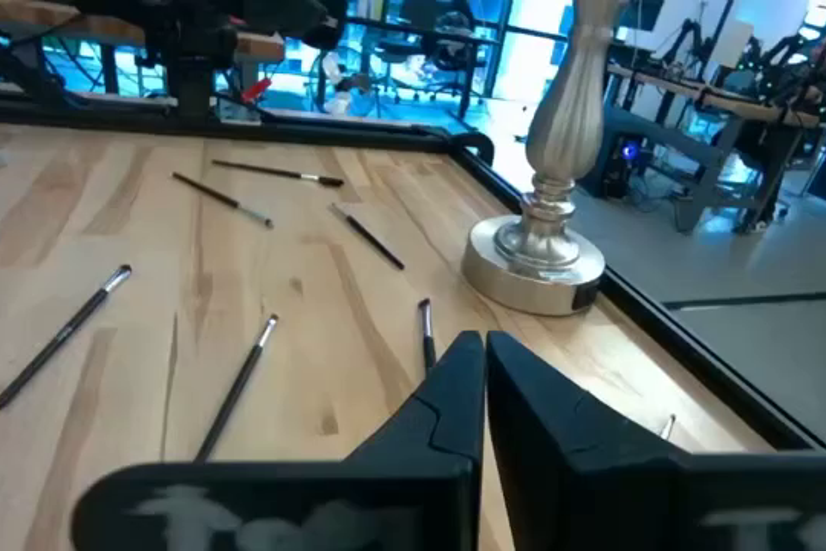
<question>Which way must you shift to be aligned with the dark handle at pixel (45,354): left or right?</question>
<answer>Left</answer>
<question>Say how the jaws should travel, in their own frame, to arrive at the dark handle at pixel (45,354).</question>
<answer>Left by 238 mm, then down by 87 mm, then forward by 148 mm</answer>
